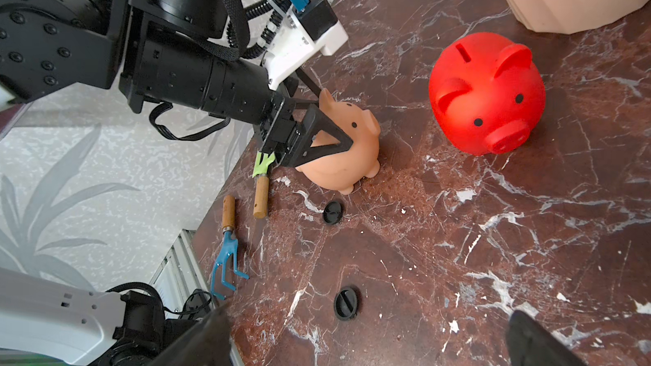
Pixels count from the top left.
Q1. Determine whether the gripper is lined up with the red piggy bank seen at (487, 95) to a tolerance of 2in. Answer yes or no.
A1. No

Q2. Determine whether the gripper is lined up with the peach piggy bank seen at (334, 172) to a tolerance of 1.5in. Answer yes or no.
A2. No

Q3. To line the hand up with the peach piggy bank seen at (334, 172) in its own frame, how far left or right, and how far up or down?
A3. Move 1.7in to the left and 3.2in down.

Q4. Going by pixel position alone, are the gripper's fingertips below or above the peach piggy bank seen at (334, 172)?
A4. The gripper's fingertips appear below the peach piggy bank seen at (334, 172) in the photo.

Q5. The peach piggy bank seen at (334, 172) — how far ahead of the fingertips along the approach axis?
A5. That'd be 9.8in.

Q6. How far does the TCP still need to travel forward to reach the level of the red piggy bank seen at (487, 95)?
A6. I'd say 6.9in.

